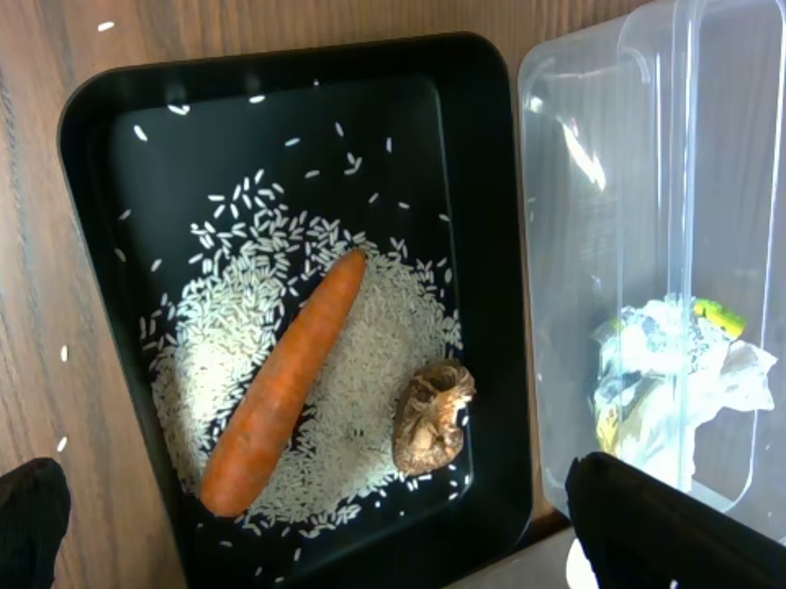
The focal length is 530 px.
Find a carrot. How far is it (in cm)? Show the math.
Location: (252, 444)
Opposite edges: (216, 515), (346, 254)
Size in pixels = sqrt((346 - 216)^2 + (515 - 254)^2) = 292 px
Actual size ≈ 13.2 cm
Distance from the camera = focal length * actual size / size in pixels = 530 * 13.2 / 292 = 24.0 cm
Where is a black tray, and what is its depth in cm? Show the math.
Location: (416, 90)
Opposite edges: (117, 343), (521, 302)
Size in pixels = sqrt((521 - 117)^2 + (343 - 302)^2) = 406 px
Actual size ≈ 19.1 cm
Distance from the camera = focal length * actual size / size in pixels = 530 * 19.1 / 406 = 24.9 cm
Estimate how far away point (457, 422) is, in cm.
30.9
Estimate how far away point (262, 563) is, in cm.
27.8
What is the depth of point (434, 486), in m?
0.315
